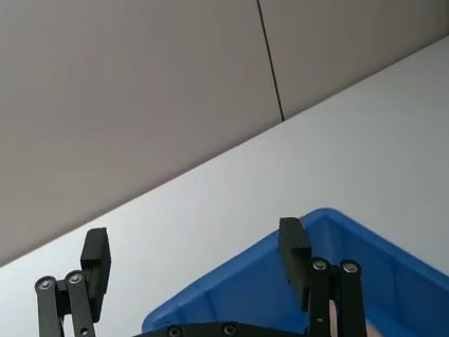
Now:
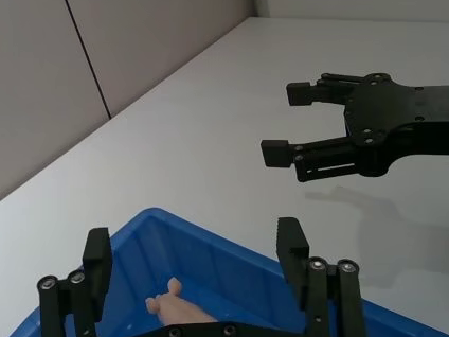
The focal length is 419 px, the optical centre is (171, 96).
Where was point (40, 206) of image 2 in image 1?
[210, 189]
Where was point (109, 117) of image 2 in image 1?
[283, 119]
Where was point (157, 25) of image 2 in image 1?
[346, 31]
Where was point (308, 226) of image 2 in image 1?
out of view
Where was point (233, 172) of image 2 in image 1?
[422, 194]
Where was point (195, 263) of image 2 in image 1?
[370, 276]
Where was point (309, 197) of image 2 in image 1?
out of view
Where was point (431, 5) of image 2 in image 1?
out of view
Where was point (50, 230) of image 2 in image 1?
[217, 212]
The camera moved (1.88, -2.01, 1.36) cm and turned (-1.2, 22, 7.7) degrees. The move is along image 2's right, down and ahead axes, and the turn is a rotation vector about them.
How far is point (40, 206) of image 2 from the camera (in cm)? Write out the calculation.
Same point in image 1: (210, 189)
Lens distortion: small
Corrected for the turn = (210, 189) rotated by (1.2, -22, -7.7) degrees = (58, 188)
Parallax in x = 58 − 40 = 18 px
Pixels from centre = 58 − 171 = -113 px
Depth = (focal length × move right − pixels from centre × move ahead) ÷ parallax = (419 × 1.88 − (-113) × 1.36) ÷ 18 = (787.72 − (-153.68)) ÷ 18 = 941.4 ÷ 18 = 52.3 cm
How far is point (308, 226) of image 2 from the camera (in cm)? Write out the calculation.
Same point in image 1: out of view, so can't triangulate
Depth by eye ≈ 39.2 cm
